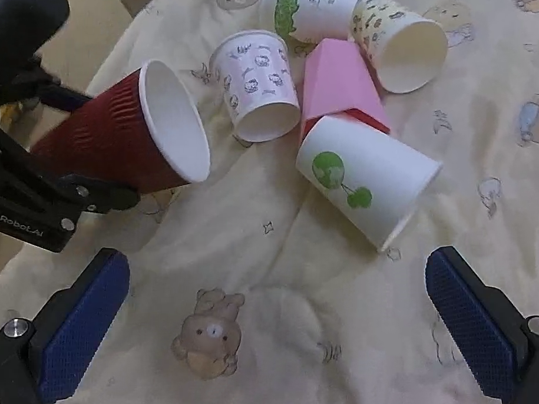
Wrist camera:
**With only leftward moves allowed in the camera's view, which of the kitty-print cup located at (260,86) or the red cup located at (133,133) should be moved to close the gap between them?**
the kitty-print cup

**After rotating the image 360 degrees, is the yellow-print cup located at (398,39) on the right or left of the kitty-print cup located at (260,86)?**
right

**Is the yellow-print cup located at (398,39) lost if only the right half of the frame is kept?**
no

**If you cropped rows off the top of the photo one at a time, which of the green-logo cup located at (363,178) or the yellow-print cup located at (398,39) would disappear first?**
the yellow-print cup

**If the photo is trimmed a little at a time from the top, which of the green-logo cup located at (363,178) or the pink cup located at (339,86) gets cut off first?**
the pink cup

